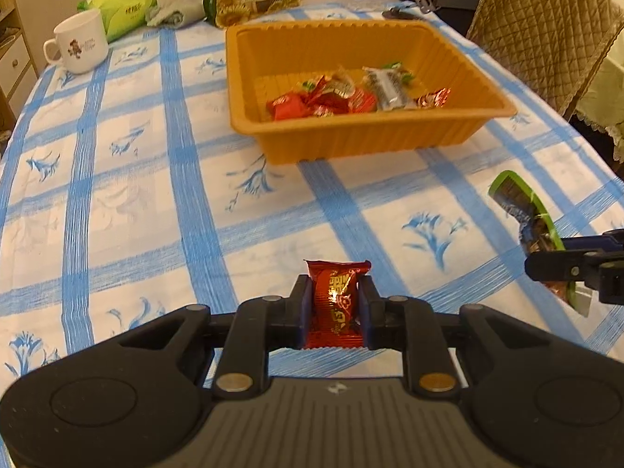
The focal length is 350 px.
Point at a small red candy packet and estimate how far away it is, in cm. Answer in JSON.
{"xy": [335, 301], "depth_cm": 13.7}
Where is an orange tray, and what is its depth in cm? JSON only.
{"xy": [345, 139], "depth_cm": 30.2}
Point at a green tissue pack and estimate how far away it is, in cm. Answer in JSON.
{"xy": [122, 4], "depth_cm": 46.2}
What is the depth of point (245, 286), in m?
0.239
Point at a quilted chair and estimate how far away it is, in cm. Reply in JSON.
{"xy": [545, 29], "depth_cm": 73.2}
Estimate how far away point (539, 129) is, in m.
0.413
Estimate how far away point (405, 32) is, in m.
0.425
